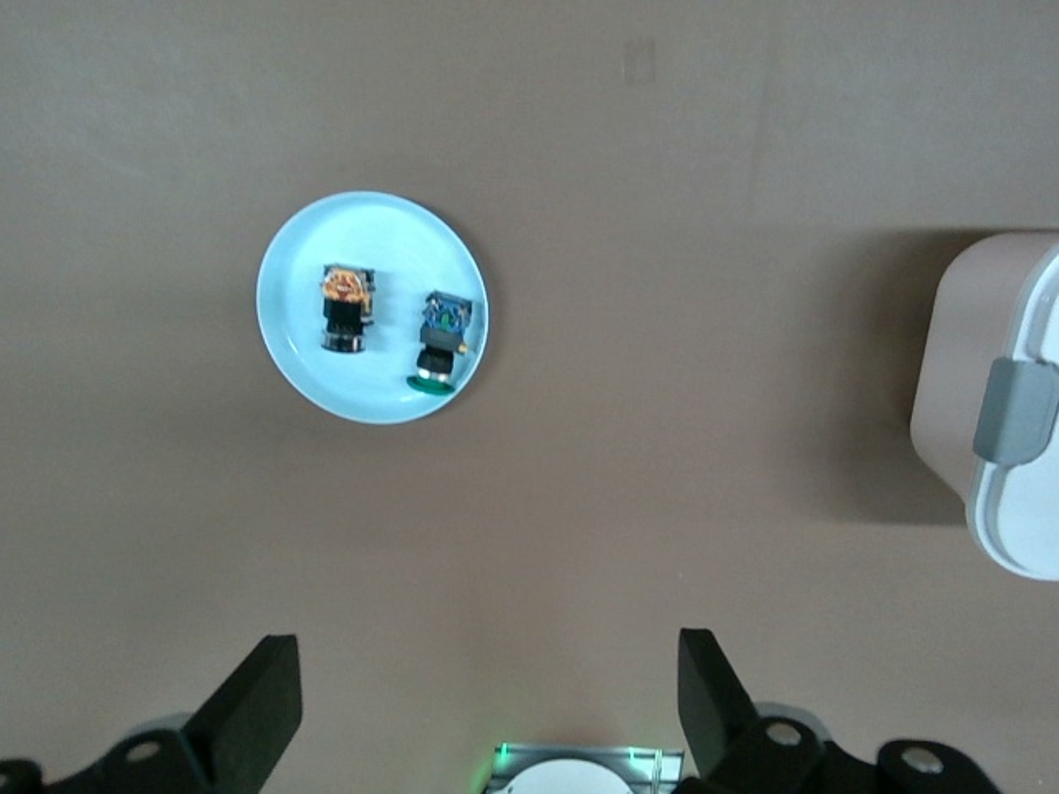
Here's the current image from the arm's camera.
From the viewpoint of this photo, the pale blue plate is 502 millimeters away.
The width across the pale blue plate works out to 184 millimeters.
